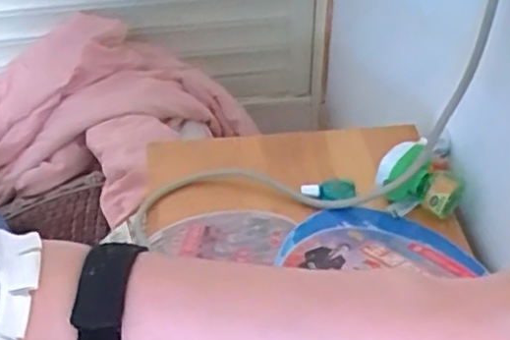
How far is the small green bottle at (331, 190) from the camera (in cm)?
73.6
